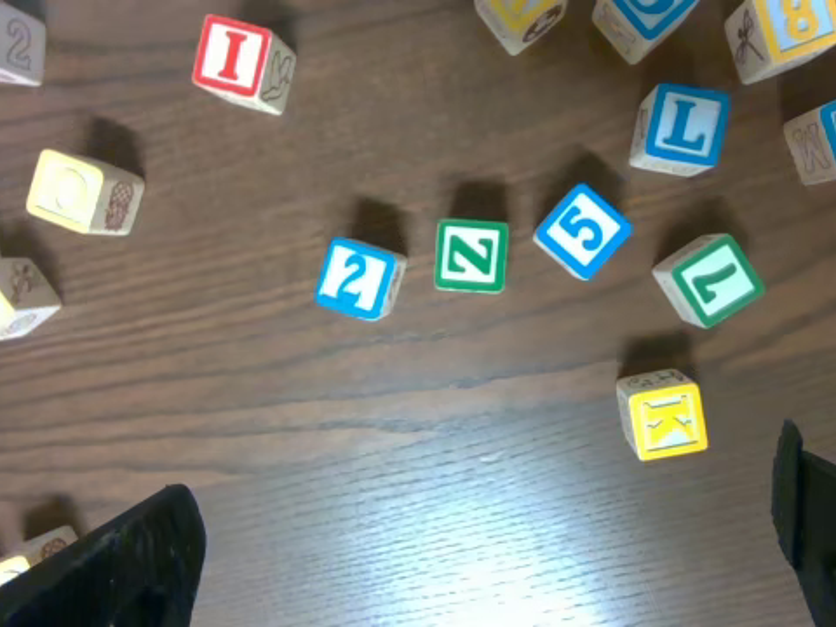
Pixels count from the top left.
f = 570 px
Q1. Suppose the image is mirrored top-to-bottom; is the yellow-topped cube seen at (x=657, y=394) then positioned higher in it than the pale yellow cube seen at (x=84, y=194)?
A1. yes

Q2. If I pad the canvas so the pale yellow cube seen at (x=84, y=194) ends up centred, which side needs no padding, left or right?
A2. right

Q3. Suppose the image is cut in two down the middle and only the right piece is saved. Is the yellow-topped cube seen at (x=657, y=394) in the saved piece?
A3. yes

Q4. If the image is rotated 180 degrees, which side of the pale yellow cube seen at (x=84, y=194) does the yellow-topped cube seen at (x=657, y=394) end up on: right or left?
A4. left

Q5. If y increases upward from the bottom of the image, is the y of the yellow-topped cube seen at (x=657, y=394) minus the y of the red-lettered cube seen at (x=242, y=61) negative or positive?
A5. negative

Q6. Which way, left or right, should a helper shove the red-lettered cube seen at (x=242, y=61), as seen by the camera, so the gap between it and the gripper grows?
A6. left

